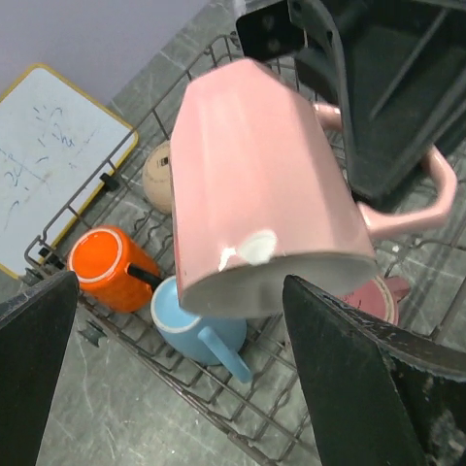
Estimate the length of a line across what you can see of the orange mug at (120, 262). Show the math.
Real size ≈ 7.8 cm
Edge pixels: (91, 294), (137, 244)
Apparent size = √((137 - 91)² + (294 - 244)²) = 68 px
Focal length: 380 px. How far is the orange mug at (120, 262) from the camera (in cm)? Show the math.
Depth = focal length · real size / apparent size = 380 · 7.8 / 68 = 43.6 cm
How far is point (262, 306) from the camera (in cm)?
17.1
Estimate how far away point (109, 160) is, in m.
0.520
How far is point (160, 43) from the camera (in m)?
0.774
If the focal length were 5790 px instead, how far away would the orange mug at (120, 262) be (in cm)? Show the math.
Depth = focal length · real size / apparent size = 5790 · 7.8 / 68 = 664.1 cm
